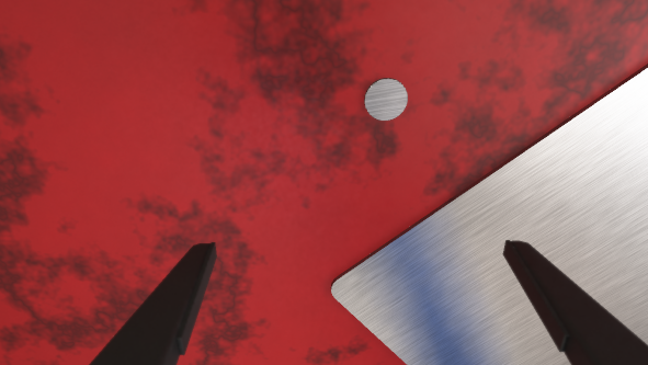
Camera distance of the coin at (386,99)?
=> 228 mm
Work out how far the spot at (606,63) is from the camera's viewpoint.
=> 229 mm
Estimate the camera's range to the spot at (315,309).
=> 289 mm
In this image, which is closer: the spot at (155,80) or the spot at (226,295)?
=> the spot at (155,80)
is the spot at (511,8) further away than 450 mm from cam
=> no
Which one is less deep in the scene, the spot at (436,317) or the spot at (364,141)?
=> the spot at (364,141)
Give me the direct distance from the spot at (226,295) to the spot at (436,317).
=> 132 mm
